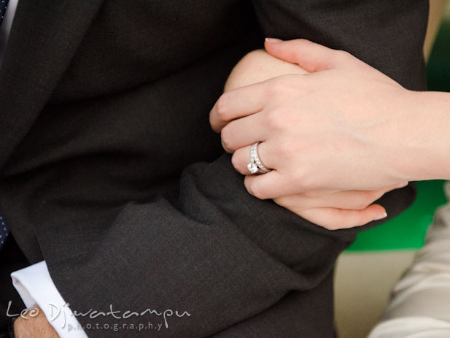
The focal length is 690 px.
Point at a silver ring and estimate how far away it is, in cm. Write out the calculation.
Pixel: (256, 161)
Endpoints: (251, 144), (259, 173)
Size in pixels = sqrt((259 - 251)^2 + (173 - 144)^2) = 30 px
Physical size ≈ 1.9 cm
Distance from the camera = focal length * physical size / size in pixels = 690 * 1.9 / 30 = 43.7 cm
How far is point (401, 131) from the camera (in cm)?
41.9
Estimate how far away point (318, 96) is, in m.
0.430
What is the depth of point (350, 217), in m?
0.463
